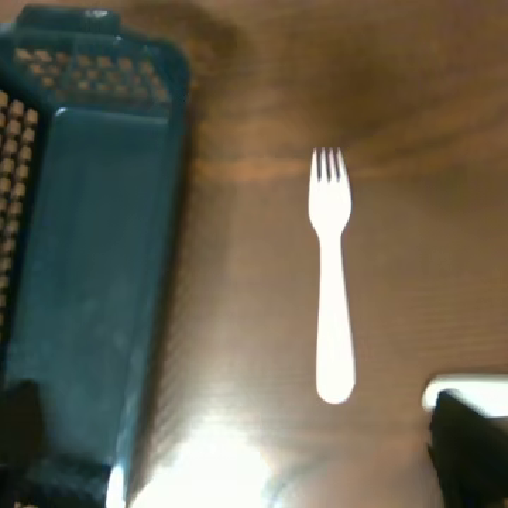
In the image, the dark basket located at (x=37, y=289) is, relative to the white handle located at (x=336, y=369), on the left.
In image terms, the vertical direction the white handle must move to reach the dark basket located at (x=37, y=289) is up.
